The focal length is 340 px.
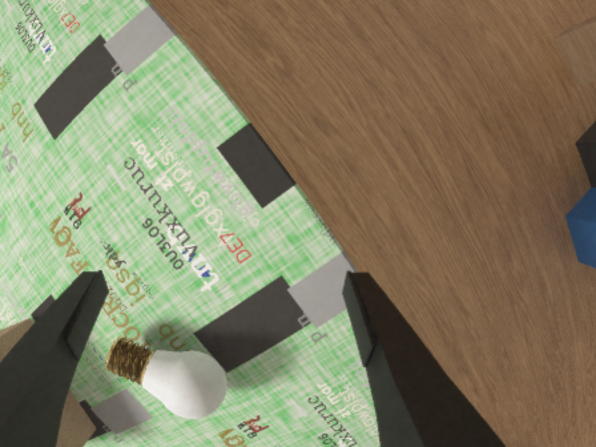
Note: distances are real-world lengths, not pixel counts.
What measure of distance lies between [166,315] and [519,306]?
3.704 ft

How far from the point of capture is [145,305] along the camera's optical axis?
0.641 ft

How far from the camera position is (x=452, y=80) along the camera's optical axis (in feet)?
2.73

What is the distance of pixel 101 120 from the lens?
0.18 metres

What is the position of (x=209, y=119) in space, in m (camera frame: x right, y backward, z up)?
(-0.049, -0.181, 0.060)

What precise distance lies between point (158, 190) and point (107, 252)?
55 millimetres

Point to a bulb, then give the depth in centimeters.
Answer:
[172, 377], 16.5 centimeters

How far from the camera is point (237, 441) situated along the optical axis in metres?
0.21

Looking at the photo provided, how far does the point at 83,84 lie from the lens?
17.3cm

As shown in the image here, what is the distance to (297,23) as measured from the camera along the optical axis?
2.612 feet

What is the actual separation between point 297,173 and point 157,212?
26.92 inches

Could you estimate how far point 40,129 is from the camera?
6.90 inches

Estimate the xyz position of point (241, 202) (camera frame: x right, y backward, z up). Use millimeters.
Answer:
(-32, -188, 12)

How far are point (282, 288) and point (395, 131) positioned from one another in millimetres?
759

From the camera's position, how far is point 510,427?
3.357ft
